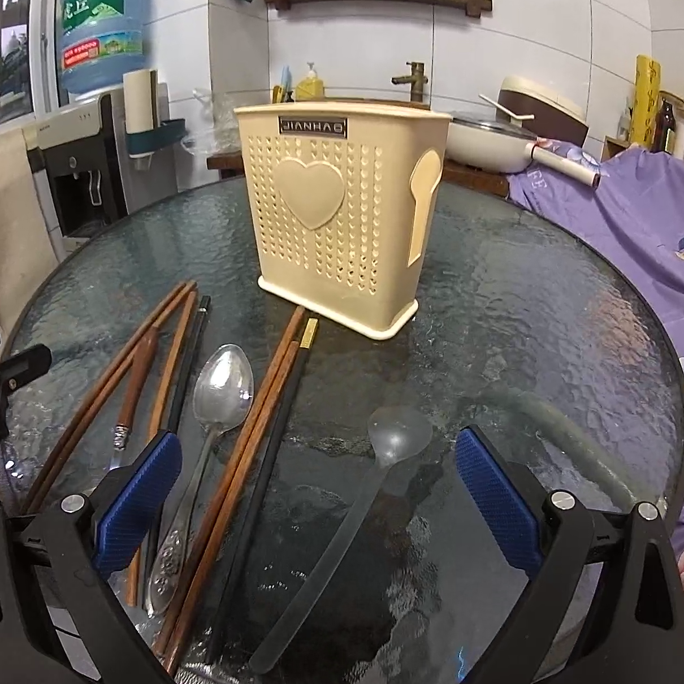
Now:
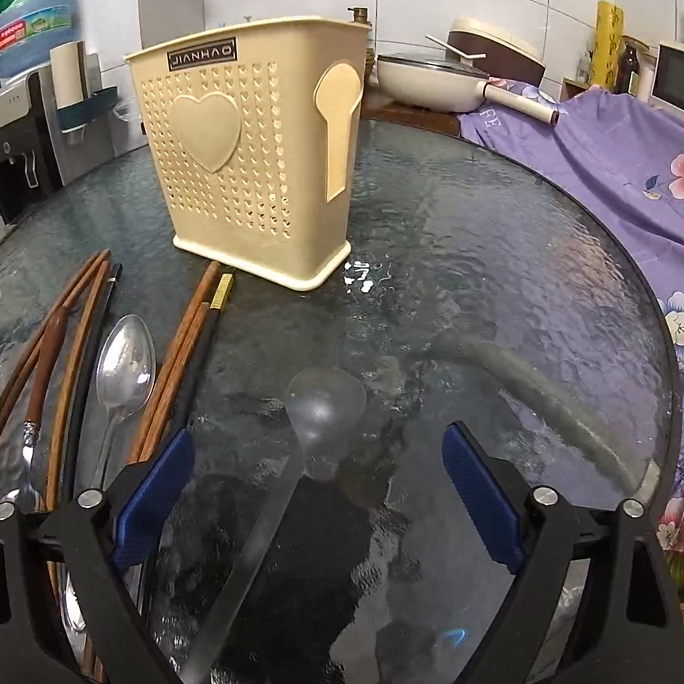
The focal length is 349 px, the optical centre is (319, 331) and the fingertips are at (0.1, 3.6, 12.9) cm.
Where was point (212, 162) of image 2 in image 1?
[311, 221]
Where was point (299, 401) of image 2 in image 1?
[381, 429]
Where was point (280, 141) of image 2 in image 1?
[377, 214]
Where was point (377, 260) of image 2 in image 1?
[439, 317]
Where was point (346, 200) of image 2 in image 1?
[420, 264]
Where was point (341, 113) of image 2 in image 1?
[426, 192]
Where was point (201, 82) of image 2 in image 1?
[310, 150]
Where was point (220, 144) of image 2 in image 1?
[322, 207]
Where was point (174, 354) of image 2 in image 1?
[269, 383]
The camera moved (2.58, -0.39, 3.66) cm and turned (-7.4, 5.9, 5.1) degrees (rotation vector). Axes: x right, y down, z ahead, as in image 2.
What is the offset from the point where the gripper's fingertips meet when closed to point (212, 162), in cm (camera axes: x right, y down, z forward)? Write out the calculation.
Same point in image 1: (311, 221)
Lens distortion: too large to triangulate
Depth by eye ≈ 17.6 cm
Right of the camera ≈ -6.1 cm
Down from the camera ≈ -9.7 cm
Offset = (right, down, depth) − fingertips = (-6.1, -9.7, 17.6) − (0.1, 3.6, 12.9) = (-6.2, -13.3, 4.7) cm
If I closed now, would that point be between the fingertips? no
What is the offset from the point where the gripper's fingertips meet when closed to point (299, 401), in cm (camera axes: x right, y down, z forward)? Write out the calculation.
Same point in image 1: (381, 429)
Lens distortion: small
Without the rotation = (381, 429) rotated by (7.4, -5.9, -5.1) degrees = (349, 377)
Shift in x = 349 − 299 = 50 px
Pixels from centre = 349 − 319 = 30 px
Depth = (focal length × move right − pixels from centre × move ahead) ÷ shift = (349 × 2.58 − 30 × 3.66) ÷ 50 = (900.42 − 109.8) ÷ 50 = 790.62 ÷ 50 = 15.8 cm
Right of the camera = (x − centre x) × depth ÷ focal length = (299 − 319) × 15.8 ÷ 349 = -0.9 cm
Down from the camera = (y − centre y) × depth ÷ focal length = (401 − 331) × 15.8 ÷ 349 = 3.2 cm
Offset = (right, down, depth) − fingertips = (-0.9, 3.2, 15.8) − (0.1, 3.6, 12.9) = (-1.0, -0.4, 2.9) cm
If I closed now, would that point be between the fingertips? no
